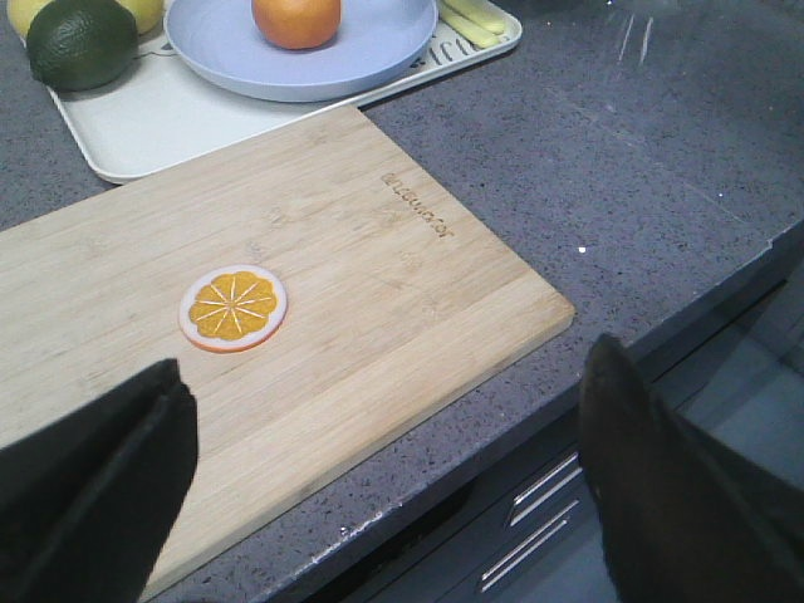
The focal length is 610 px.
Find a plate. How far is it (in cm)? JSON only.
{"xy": [383, 34], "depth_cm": 55.3}
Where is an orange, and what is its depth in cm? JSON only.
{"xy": [292, 24], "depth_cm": 49.5}
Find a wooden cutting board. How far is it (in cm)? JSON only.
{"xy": [411, 304], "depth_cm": 34.7}
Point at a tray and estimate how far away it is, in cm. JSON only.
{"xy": [160, 118], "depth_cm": 47.1}
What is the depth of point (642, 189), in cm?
42.1
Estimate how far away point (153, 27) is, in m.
0.547
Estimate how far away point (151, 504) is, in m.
0.089
